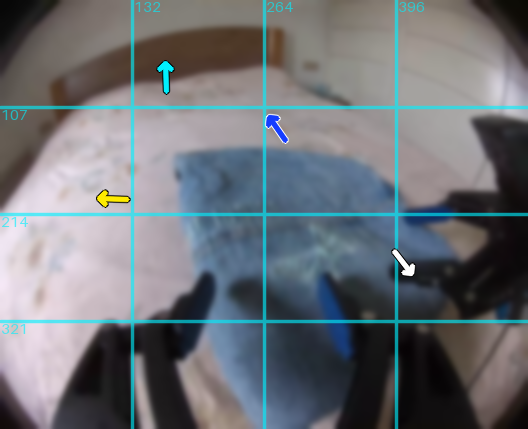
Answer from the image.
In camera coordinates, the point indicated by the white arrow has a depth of 11.2 cm.
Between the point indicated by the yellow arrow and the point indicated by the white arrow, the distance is 45.6 cm.
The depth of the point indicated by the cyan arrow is 95.2 cm.
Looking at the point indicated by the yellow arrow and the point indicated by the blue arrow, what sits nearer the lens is the point indicated by the yellow arrow.
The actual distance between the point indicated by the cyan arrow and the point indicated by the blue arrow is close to 112.0 cm.
